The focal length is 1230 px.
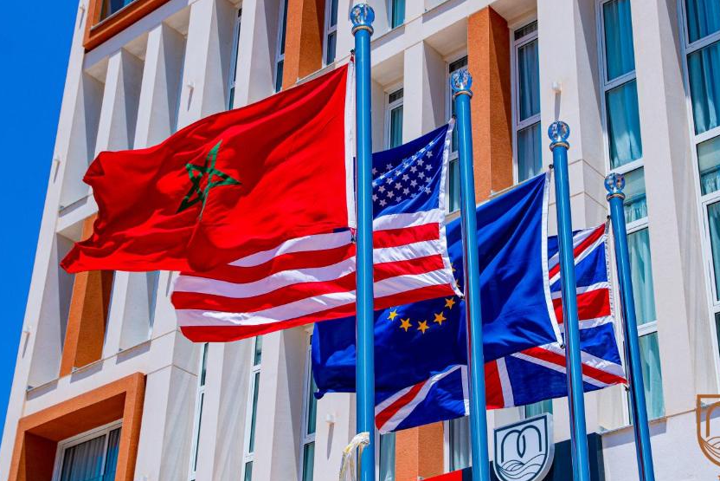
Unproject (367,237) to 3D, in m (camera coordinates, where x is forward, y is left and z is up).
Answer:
(10.89, -0.07, 0.03)

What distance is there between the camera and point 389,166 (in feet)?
41.9

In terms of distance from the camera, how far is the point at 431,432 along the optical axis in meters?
18.3

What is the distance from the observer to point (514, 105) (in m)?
20.2

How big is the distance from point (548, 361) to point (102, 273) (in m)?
14.5

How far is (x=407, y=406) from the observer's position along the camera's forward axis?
45.8 ft

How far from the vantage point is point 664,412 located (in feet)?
50.8

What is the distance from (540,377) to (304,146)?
3981mm

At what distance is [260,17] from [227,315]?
14100 mm

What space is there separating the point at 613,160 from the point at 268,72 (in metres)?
9.07

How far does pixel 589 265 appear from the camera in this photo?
14.5 m

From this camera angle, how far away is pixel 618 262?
46.2 ft

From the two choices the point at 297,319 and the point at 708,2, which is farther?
the point at 708,2

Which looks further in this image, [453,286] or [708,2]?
[708,2]

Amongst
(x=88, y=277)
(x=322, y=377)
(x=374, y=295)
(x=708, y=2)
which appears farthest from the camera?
(x=88, y=277)

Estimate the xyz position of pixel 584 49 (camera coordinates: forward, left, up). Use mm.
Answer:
(18828, -3453, 2928)

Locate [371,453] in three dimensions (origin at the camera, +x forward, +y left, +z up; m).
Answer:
(10.04, -0.10, -1.74)

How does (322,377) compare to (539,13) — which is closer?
(322,377)

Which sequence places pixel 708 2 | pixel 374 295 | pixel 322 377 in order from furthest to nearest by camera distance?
pixel 708 2, pixel 322 377, pixel 374 295

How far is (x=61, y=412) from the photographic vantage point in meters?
24.6

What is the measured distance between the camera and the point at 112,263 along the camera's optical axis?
12.9m

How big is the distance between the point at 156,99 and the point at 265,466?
981 centimetres

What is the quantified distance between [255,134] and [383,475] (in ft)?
27.0
